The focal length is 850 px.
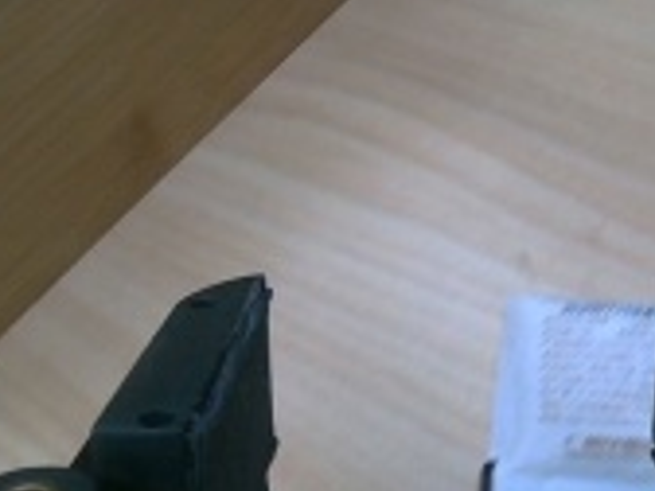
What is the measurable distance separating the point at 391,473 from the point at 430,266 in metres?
0.051

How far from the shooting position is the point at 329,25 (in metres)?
0.254

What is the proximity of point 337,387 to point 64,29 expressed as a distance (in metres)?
0.096

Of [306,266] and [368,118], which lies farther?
[368,118]

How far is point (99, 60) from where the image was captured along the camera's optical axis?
196mm

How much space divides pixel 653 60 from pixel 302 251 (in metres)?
0.109

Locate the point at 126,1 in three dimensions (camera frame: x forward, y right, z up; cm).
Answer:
(19.5, -4.4, 5.4)

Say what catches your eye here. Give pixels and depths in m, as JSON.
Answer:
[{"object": "sachet", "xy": [586, 403], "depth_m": 0.165}]

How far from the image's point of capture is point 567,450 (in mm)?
162

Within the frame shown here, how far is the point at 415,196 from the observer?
21.1cm

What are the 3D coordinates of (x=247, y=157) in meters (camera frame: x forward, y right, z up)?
(0.228, -0.021, 0.023)

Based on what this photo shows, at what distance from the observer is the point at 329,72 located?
0.796ft

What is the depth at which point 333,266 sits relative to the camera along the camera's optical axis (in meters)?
0.203

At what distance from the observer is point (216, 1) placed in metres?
0.217

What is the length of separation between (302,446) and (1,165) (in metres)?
0.087

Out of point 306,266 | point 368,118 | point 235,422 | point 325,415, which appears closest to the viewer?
point 235,422

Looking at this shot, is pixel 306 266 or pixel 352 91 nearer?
pixel 306 266

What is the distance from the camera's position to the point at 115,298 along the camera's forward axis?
0.208 metres
